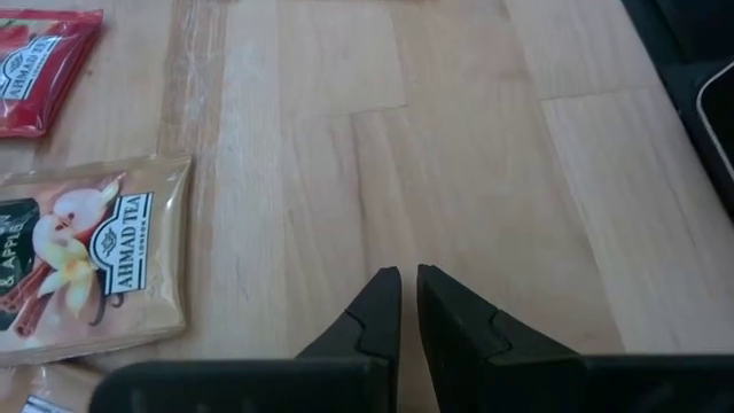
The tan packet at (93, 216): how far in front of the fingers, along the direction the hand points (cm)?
1.6 cm
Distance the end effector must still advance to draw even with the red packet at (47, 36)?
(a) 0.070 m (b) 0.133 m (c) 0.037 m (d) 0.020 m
a
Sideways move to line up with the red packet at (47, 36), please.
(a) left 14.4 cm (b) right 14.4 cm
a
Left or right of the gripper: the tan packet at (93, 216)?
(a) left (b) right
a
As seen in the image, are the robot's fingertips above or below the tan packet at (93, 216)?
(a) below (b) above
a
